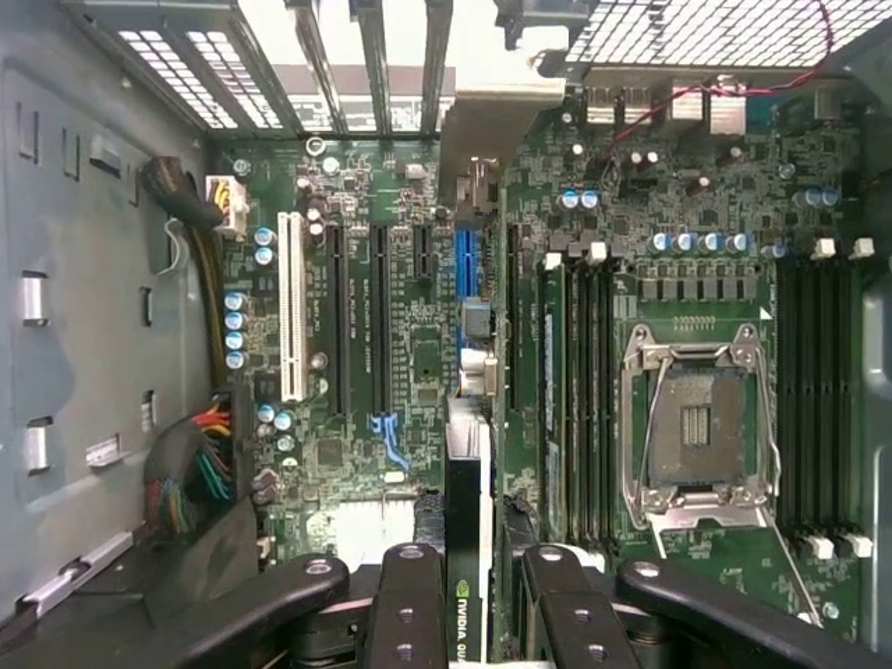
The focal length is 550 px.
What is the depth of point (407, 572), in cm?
9.8
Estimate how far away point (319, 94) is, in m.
0.216
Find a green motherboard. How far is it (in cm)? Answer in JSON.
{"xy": [420, 363], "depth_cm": 26.6}
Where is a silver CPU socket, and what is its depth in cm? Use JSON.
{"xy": [696, 432], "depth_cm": 27.4}
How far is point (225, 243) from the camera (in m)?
0.258
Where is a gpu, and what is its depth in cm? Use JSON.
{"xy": [463, 556], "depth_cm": 12.9}
